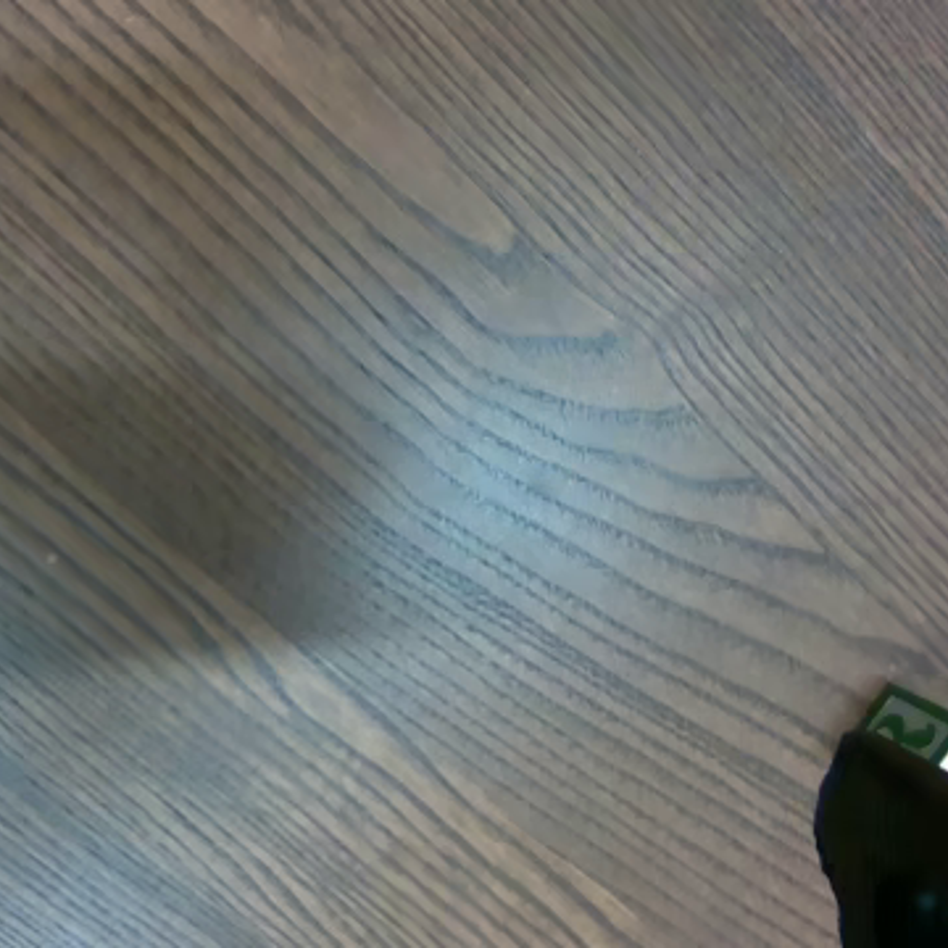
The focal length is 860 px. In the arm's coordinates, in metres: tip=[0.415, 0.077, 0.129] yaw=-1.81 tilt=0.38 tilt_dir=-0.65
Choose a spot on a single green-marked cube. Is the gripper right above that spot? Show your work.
Single green-marked cube: pixel (944, 738)
Where the gripper would land: (278, 548)
Gap right in the picture ~ 0.185 m
Gap up in the picture ~ -0.053 m
Picture right, in the arm's axes = (cos(yaw), sin(yaw)) = (cos(-1.81), sin(-1.81)) = (-0.237, -0.972)
Picture up, in the arm's axes = (-sin(yaw), cos(yaw)) = (0.972, -0.237)
Move = gap right * picture right + gap up * picture up = 0.185 * (-0.237, -0.972) + (-0.053) * (0.972, -0.237) = (-0.095, -0.167) m
Target = tip + move = (0.415, 0.077) + (-0.095, -0.167) = (0.320, -0.090) m
Length of the move = sqrt((-0.095)**2 + (-0.167)**2) = 0.192 m
Lined up (within 0.02 m)? 0.192 >= 0.02, so no
